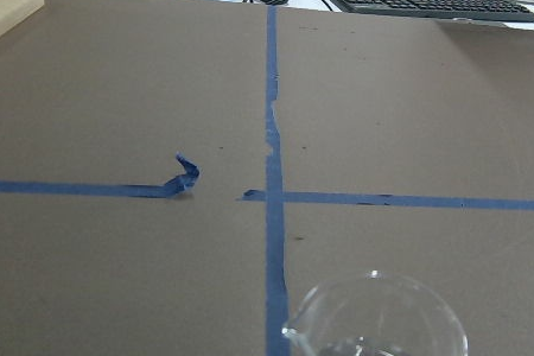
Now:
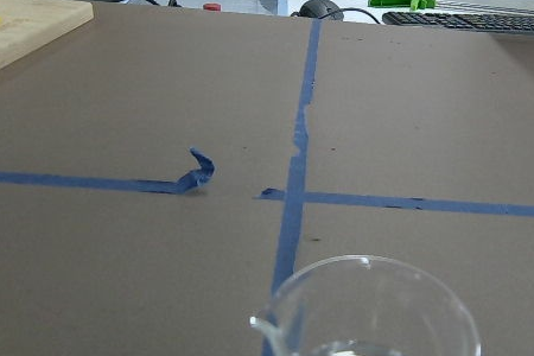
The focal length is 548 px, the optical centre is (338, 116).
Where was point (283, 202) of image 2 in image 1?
[264, 202]
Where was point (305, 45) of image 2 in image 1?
[264, 35]
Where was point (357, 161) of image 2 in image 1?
[327, 159]
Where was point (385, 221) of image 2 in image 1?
[358, 218]
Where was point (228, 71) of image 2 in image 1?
[192, 65]
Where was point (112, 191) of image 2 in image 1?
[101, 197]
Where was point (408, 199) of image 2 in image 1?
[377, 196]
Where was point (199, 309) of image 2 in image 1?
[205, 309]
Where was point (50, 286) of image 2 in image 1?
[62, 295]
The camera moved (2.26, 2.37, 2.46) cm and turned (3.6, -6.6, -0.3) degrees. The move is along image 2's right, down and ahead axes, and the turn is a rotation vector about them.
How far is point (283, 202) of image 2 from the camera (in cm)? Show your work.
In image 1: (264, 202)
Lens distortion: small
Without the rotation = (264, 202) rotated by (-3.6, 6.6, 0.3) degrees = (327, 237)
Parallax in x = 327 − 283 = 44 px
Pixels from centre = 327 − 338 = -11 px
Depth = (focal length × move right − pixels from centre × move ahead) ÷ parallax = (548 × 2.26 − (-11) × 2.46) ÷ 44 = (1238.48 − (-27.06)) ÷ 44 = 1265.54 ÷ 44 = 28.8 cm
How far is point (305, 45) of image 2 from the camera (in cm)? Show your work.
In image 1: (264, 35)
Lens distortion: small
Without the rotation = (264, 35) rotated by (-3.6, 6.6, 0.3) degrees = (328, 70)
Parallax in y = 70 − 45 = 25 px
Pixels from centre = 70 − 116 = -46 px
Depth = (focal length × move down − pixels from centre × move ahead) ÷ parallax = (548 × 2.37 − (-46) × 2.46) ÷ 25 = (1298.76 − (-113.16)) ÷ 25 = 1411.92 ÷ 25 = 56.5 cm
